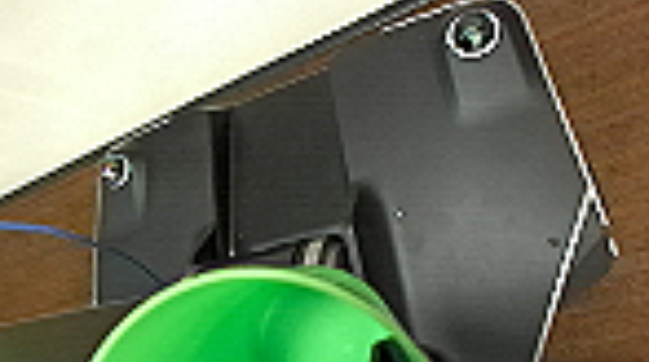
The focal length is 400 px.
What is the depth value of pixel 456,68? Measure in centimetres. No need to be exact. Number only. 43
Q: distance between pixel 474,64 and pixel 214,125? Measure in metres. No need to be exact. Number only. 0.36
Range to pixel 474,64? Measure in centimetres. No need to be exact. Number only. 42
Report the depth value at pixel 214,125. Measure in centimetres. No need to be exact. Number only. 58
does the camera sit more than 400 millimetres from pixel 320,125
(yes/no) Yes.
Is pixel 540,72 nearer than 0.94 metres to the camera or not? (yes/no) Yes.
